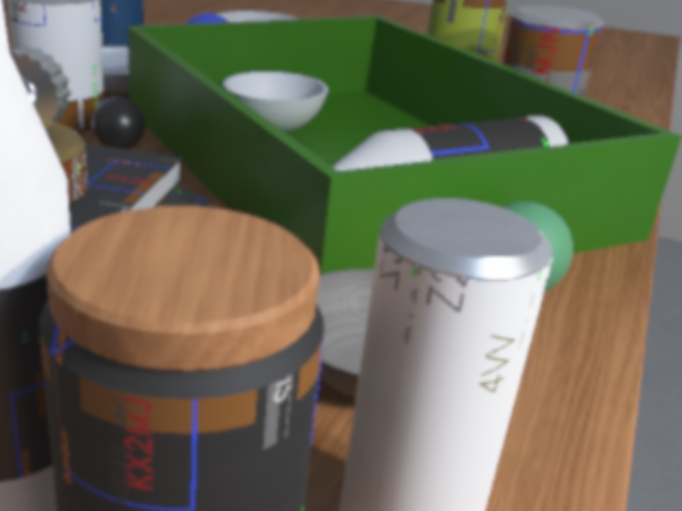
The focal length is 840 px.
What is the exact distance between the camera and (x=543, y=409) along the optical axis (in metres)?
0.42

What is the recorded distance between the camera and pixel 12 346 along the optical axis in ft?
0.84

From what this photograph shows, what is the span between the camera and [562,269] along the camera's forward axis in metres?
0.50

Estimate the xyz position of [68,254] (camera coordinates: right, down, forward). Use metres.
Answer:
(-0.078, 0.000, 0.238)

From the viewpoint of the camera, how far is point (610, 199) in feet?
1.92

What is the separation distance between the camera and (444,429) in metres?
0.27

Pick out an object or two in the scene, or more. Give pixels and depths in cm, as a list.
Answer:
- jar (180,422): 21.8 cm
- can (66,38): 68.0 cm

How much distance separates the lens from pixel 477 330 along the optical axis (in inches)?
10.15

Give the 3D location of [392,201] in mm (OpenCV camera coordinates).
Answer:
(28, -30, 495)

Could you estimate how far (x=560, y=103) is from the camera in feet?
2.20

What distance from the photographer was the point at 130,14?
0.93 m
